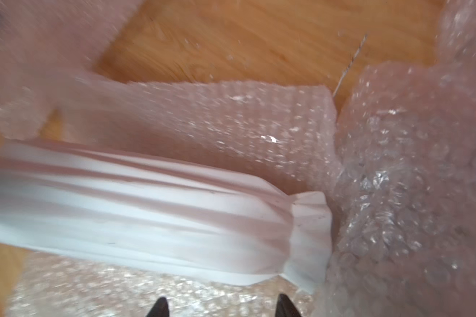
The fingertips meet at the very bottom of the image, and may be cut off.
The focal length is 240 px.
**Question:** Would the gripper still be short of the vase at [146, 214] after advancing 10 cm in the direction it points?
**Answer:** No.

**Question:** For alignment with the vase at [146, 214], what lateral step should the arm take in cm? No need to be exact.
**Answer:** It comes to 5 cm to the left.

